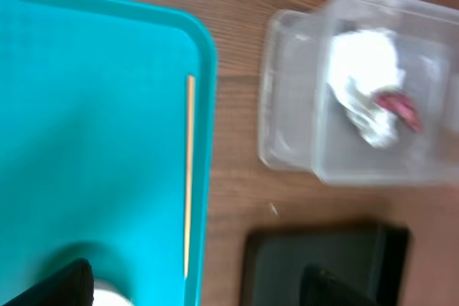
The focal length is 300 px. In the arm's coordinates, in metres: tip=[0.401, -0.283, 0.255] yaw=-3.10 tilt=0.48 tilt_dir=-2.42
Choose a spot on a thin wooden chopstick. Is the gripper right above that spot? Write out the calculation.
Thin wooden chopstick: pixel (190, 78)
Spot straight below the gripper: (109, 164)
Offset right in the image ~ 0.090 m
Offset up in the image ~ 0.092 m
Image right, in the arm's axes = (cos(yaw), sin(yaw)) = (cos(-3.10), sin(-3.10)) = (-0.999, -0.042)
Image up, in the arm's axes = (-sin(yaw), cos(yaw)) = (0.042, -0.999)
Move = offset right * image right + offset up * image up = 0.090 * (-0.999, -0.042) + 0.092 * (0.042, -0.999) = (-0.086, -0.096) m
New position = tip + move = (0.401, -0.283) + (-0.086, -0.096) = (0.315, -0.379) m
Distance to move = sqrt((-0.086)**2 + (-0.096)**2) = 0.129 m
Lined up (within 0.02 m)? 0.129 >= 0.02, so no
